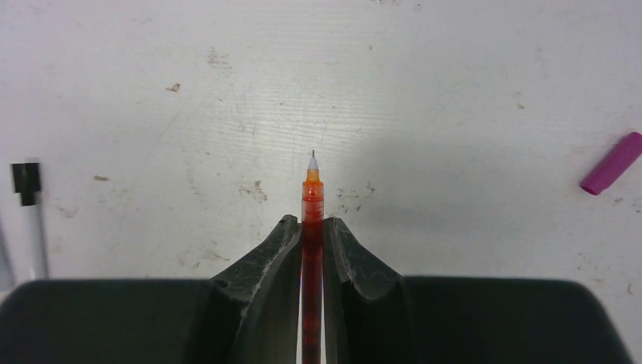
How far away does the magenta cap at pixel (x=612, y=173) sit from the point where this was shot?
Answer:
Around 7.8 in.
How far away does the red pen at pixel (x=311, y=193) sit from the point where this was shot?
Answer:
Around 5.7 in.
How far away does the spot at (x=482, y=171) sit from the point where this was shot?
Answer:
Around 8.5 in.
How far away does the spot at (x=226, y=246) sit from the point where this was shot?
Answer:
Around 9.6 in.
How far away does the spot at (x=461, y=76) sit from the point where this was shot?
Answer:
Around 8.4 in.
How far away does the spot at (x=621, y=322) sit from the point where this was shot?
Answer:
Around 8.4 in.
